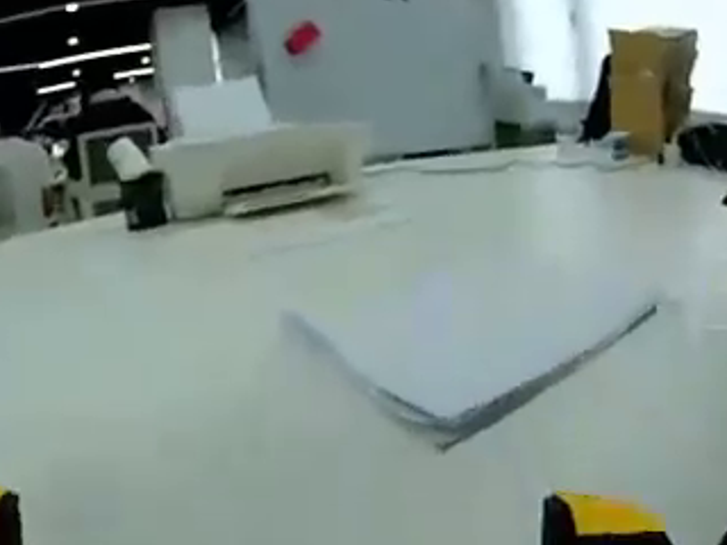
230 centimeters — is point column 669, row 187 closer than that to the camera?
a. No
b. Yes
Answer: b.
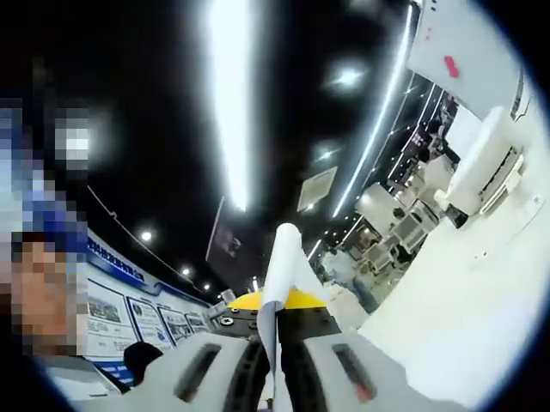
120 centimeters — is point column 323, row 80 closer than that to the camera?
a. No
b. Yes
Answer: a.
